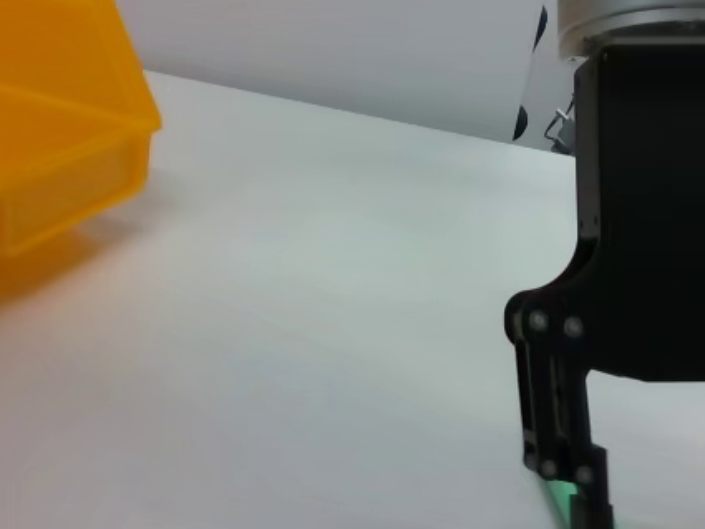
- depth of the point at (x=536, y=106)
Give it in cm. Tell me briefly.
- Around 215.4 centimeters.
- Is the point at (x=213, y=20) out past 200 centimeters from the camera? True or false?
- false
- The point at (x=596, y=17) and the point at (x=228, y=123): how much farther off is the second one, in cm? Tell me briefly.
- Around 47.0 centimeters, I think.
- what depth is the point at (x=289, y=9) at
Give it in cm. Tell me briefly.
- That's 81.4 centimeters.
- ok so the point at (x=679, y=319) and the point at (x=12, y=490), which one is further away from the camera in this shot
Tell me briefly.
- It's the point at (x=12, y=490).
